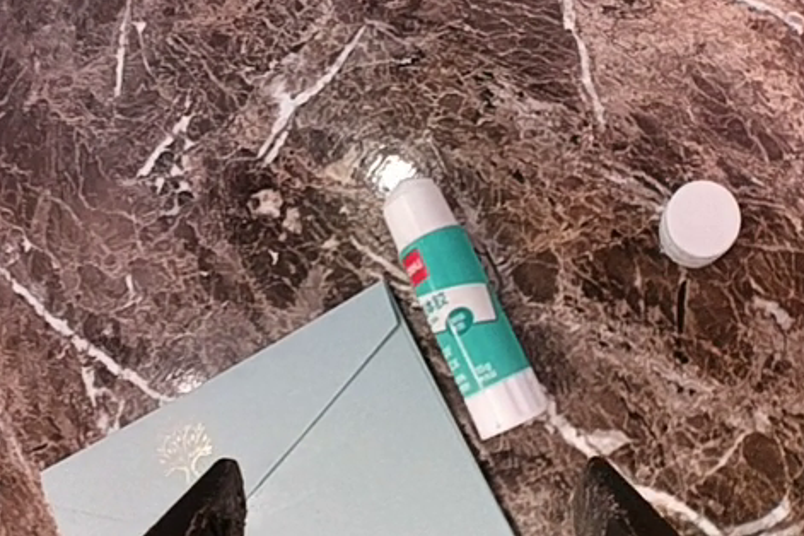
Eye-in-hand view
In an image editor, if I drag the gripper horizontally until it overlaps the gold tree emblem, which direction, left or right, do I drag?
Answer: Left
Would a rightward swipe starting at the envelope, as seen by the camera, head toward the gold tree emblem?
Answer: No
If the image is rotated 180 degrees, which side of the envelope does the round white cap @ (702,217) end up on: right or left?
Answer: Left
